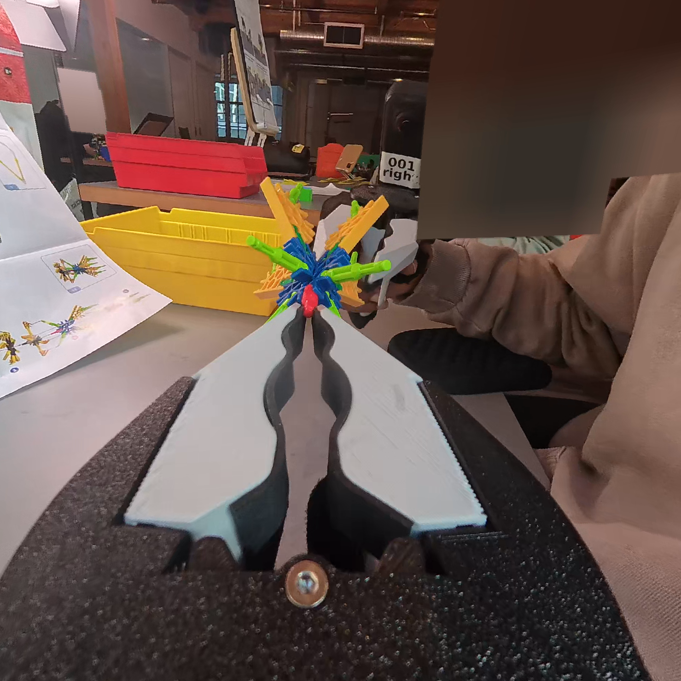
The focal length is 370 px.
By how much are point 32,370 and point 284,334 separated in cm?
36.7

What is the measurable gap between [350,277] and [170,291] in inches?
17.67

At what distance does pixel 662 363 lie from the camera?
0.810ft

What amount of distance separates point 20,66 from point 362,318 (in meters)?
0.557

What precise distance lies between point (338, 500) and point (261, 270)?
1.466ft

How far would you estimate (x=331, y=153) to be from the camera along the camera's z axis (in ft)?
11.137

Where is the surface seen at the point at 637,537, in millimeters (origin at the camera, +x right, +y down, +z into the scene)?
(161, 107, 213)

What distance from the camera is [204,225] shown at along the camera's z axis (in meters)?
0.668

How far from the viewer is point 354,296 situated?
190 mm

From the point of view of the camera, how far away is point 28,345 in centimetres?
36.0

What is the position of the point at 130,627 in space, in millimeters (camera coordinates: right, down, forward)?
(-27, 37, 45)

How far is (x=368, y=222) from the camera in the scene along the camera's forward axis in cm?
18.4

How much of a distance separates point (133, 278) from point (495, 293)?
44.3cm

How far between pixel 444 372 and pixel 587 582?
35.0cm

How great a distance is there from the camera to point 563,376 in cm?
47.4

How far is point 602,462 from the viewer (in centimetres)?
28.1

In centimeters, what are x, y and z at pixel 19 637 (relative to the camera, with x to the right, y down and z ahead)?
(-4.3, 4.0, 4.6)

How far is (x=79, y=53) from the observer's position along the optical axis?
3.878 meters
